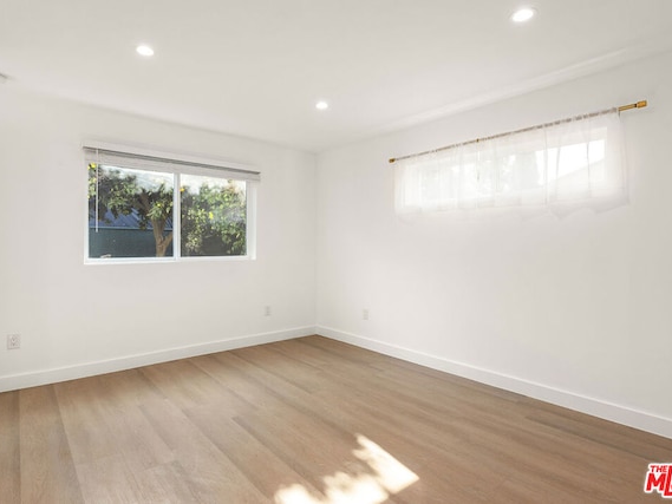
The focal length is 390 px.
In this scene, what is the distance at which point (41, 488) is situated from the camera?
1822mm

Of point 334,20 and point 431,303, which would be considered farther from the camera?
point 431,303

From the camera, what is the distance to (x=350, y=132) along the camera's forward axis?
13.7 ft

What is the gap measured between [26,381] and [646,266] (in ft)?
15.2

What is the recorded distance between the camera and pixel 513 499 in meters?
1.82

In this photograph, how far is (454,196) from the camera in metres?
3.53

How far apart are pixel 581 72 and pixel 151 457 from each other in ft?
12.1

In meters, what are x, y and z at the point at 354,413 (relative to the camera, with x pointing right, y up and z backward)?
(0.13, -1.14, -2.72)

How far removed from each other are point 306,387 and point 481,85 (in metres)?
2.77

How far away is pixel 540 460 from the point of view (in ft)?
7.07

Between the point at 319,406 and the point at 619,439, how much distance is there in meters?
1.90

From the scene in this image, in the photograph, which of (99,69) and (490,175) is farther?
(490,175)

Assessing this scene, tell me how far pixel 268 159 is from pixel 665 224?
371 cm

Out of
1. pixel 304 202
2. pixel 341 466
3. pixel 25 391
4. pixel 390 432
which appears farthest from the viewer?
pixel 304 202

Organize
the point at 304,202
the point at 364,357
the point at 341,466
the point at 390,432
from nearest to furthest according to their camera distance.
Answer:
the point at 341,466, the point at 390,432, the point at 364,357, the point at 304,202

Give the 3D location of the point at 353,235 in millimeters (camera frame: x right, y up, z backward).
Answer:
(206, 196, -4587)

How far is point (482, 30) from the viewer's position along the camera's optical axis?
2.24 metres

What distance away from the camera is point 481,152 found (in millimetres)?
3332

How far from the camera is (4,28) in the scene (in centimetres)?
215

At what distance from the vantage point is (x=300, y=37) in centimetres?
228

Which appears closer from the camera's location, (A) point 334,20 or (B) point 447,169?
(A) point 334,20

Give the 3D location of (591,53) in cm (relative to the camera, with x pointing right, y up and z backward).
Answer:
(162, 127, -251)

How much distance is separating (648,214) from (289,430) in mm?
2687
